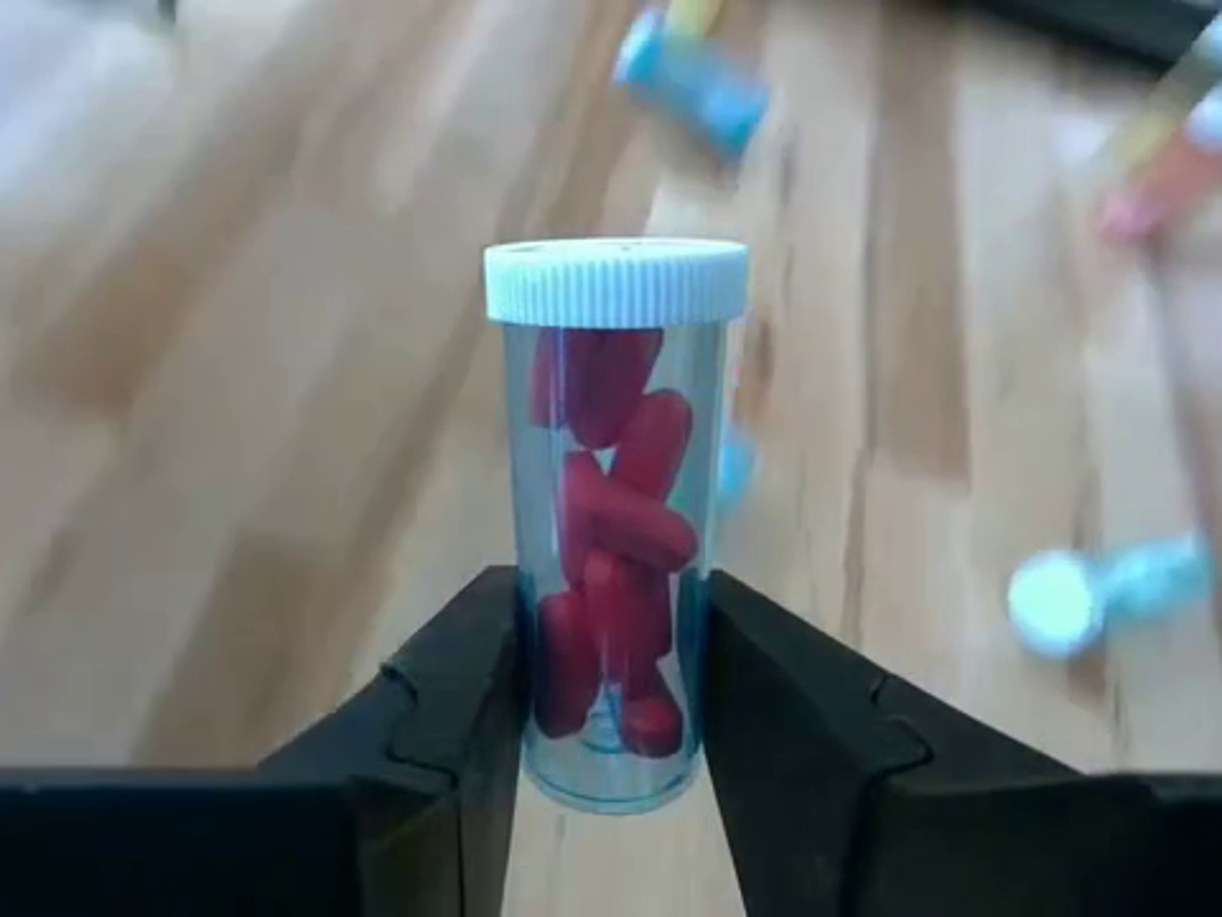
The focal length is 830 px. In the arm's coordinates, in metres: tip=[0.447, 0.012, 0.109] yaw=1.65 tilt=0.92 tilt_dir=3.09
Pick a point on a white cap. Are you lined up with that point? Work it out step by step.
White cap: pixel (617, 284)
Going straight down, the gripper lands at: (621, 608)
Gap right in the image ~ -0.012 m
Gap up in the image ~ 0.014 m
Image right, in the arm's axes = (cos(yaw), sin(yaw)) = (cos(1.65), sin(1.65)) = (-0.079, 0.997)
Image up, in the arm's axes = (-sin(yaw), cos(yaw)) = (-0.997, -0.079)
Move = gap right * image right + gap up * image up = -0.012 * (-0.079, 0.997) + 0.014 * (-0.997, -0.079) = (-0.013, -0.013) m
New position = tip + move = (0.447, 0.012) + (-0.013, -0.013) = (0.434, -0.001) m
Distance to move = sqrt((-0.013)**2 + (-0.013)**2) = 0.018 m
Lined up (within 0.02 m)? 0.018 < 0.02, so yes
